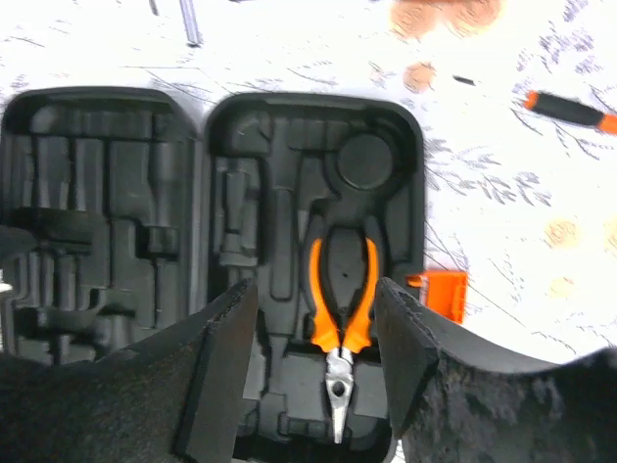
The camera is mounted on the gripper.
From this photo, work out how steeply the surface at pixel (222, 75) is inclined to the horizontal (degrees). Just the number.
0

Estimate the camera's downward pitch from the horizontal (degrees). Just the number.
80

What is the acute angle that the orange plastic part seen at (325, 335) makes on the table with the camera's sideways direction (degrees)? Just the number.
86

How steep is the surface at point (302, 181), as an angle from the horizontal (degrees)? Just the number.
13

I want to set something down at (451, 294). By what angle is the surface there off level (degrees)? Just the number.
5

